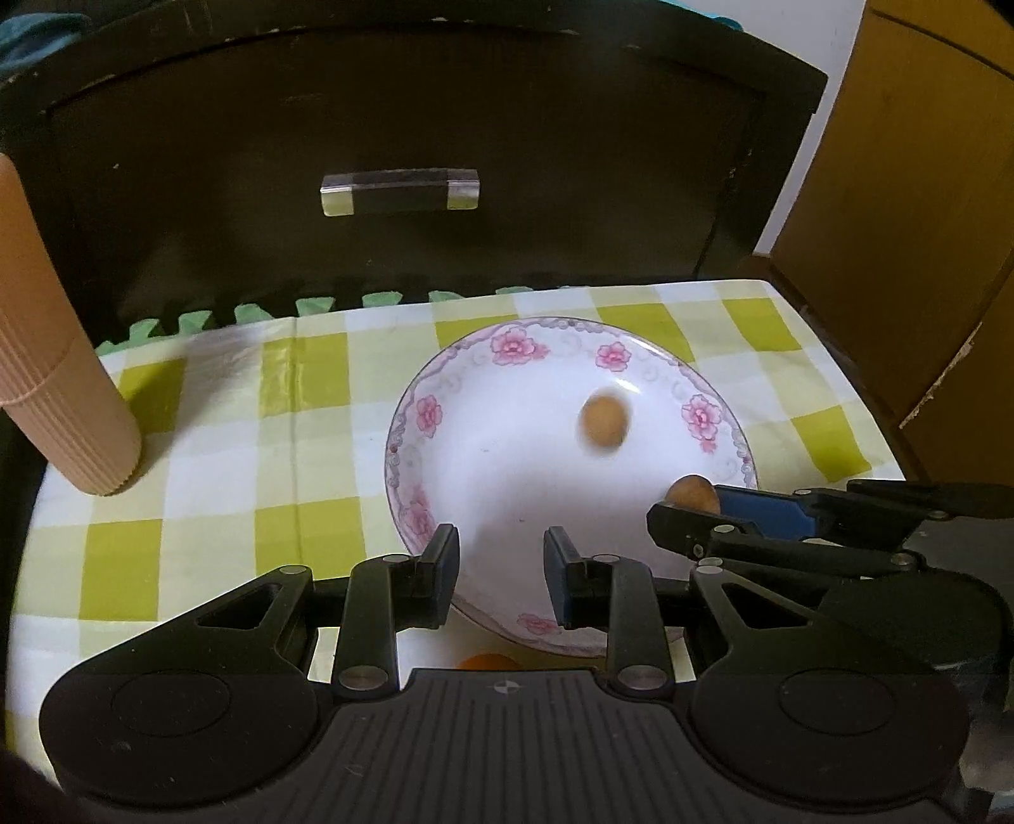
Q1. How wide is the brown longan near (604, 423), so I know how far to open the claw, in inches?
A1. About 1.1 in.

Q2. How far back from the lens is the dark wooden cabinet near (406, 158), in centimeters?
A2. Estimated at 23.6 cm.

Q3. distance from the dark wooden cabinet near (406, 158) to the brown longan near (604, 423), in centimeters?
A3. approx 18.8 cm

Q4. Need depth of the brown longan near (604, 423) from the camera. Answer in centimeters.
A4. Close to 25.4 cm.

